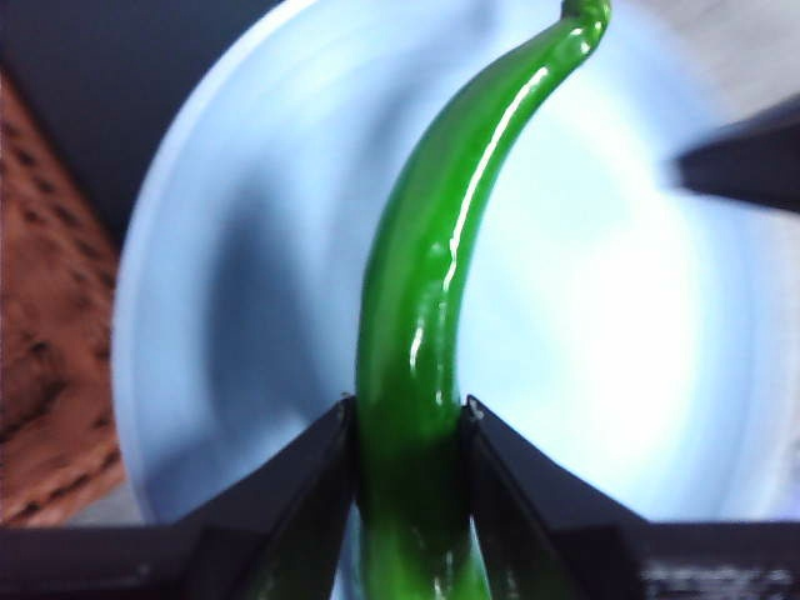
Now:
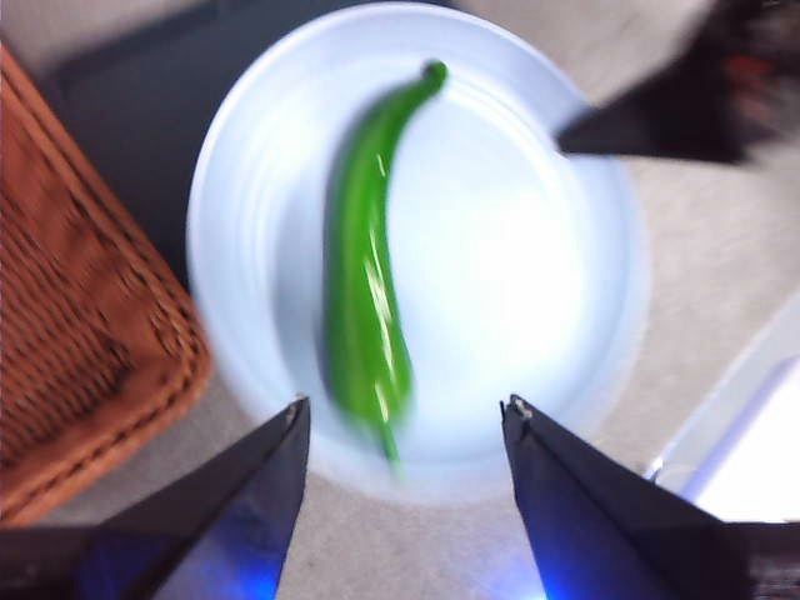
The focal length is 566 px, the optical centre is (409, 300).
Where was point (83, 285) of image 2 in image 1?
[4, 267]
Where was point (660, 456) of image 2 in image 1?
hidden
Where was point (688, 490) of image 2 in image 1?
hidden
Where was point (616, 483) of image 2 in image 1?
on the gripper
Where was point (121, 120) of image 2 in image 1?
[81, 41]
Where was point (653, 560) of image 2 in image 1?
on the gripper
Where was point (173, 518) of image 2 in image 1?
on the gripper
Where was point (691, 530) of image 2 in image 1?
on the gripper
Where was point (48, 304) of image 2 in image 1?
out of view
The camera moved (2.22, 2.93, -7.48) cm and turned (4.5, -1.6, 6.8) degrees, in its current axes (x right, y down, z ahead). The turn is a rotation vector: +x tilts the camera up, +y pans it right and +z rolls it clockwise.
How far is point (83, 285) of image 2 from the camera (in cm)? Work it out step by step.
Same point in image 1: (4, 267)
Lens distortion: small
Corrected for the turn = (4, 267) rotated by (-4.5, 1.6, -6.8) degrees = (28, 358)
Disparity in y = 358 - 285 = 73 px
Pixels from centre = 358 - 300 = 58 px
Depth = (focal length * move down - pixels from centre * move ahead) / disparity = (566 * 2.93 - 58 * (-7.48)) / 73 = (1658.38 - (-433.84)) / 73 = 2092.22 / 73 = 28.7 cm
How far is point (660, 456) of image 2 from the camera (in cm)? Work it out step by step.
Same point in image 1: hidden, so can't triangulate
Depth ≈ 36.8 cm
